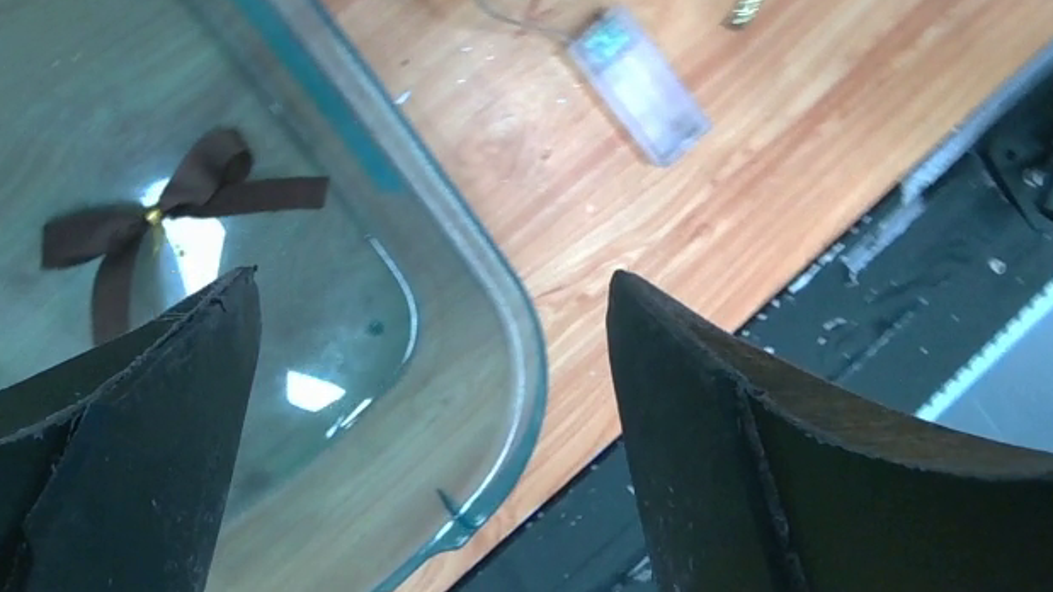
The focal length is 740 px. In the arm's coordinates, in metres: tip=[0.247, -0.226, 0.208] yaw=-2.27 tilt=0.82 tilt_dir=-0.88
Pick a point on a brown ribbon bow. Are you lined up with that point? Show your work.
Brown ribbon bow: at (211, 189)
Going straight down, the gripper lands at: (354, 194)
Error right in the picture ≈ -0.064 m
Error up in the picture ≈ 0.004 m
Picture right, in the arm's axes = (cos(yaw), sin(yaw)) = (cos(-2.27), sin(-2.27)) = (-0.644, -0.765)
Picture up, in the arm's axes = (-sin(yaw), cos(yaw)) = (0.765, -0.644)
Move = error right × picture right + error up × picture up = -0.064 × (-0.644, -0.765) + 0.004 × (0.765, -0.644) = (0.044, 0.046) m
Target = tip + move = (0.247, -0.226) + (0.044, 0.046) = (0.291, -0.180) m
Distance to move = √(0.044² + 0.046²) = 0.064 m
Lined up (within 0.02 m)? 0.064 ≥ 0.02, so no
